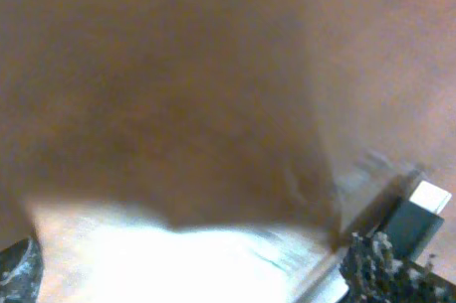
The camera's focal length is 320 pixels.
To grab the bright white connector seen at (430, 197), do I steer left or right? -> Right
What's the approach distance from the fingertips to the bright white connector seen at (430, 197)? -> 1.4 centimetres
